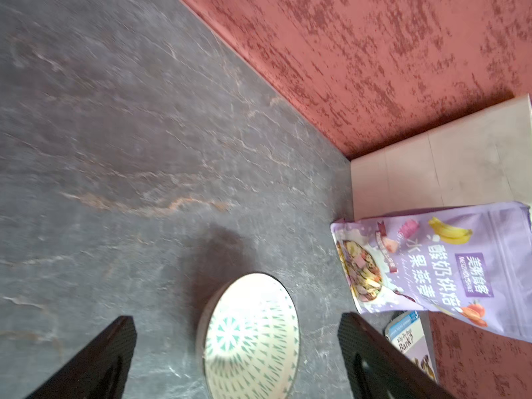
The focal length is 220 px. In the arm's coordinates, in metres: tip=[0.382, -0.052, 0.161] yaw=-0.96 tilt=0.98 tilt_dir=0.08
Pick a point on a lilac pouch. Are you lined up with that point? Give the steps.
Lilac pouch: pixel (453, 262)
Spot straight below the gripper: (138, 301)
Gap right in the image ≈ 0.352 m
Gap up in the image ≈ 0.037 m
Image right, in the arm's axes = (cos(yaw), sin(yaw)) = (cos(-0.96), sin(-0.96)) = (0.574, -0.819)
Image up, in the arm's axes = (-sin(yaw), cos(yaw)) = (0.819, 0.574)
Move = gap right * image right + gap up * image up = 0.352 * (0.574, -0.819) + 0.037 * (0.819, 0.574) = (0.232, -0.267) m
Target = tip + move = (0.382, -0.052) + (0.232, -0.267) = (0.614, -0.319) m
Length of the move = sqrt(0.232^2 + (-0.267)^2) = 0.354 m
Lined up (within 0.02 m)? 0.354 >= 0.02, so no
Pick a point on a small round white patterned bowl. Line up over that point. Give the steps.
Small round white patterned bowl: pixel (251, 338)
Spot straight below the gripper: (138, 301)
Gap right in the image ≈ 0.127 m
Gap up in the image ≈ -0.043 m
Image right, in the arm's axes = (cos(yaw), sin(yaw)) = (cos(-0.96), sin(-0.96)) = (0.574, -0.819)
Image up, in the arm's axes = (-sin(yaw), cos(yaw)) = (0.819, 0.574)
Move = gap right * image right + gap up * image up = 0.127 * (0.574, -0.819) + (-0.043) * (0.819, 0.574) = (0.038, -0.129) m
Target = tip + move = (0.382, -0.052) + (0.038, -0.129) = (0.420, -0.181) m
Length of the move = sqrt(0.038^2 + (-0.129)^2) = 0.134 m
Lined up before the move (within 0.02 m)? 0.134 >= 0.02, so no
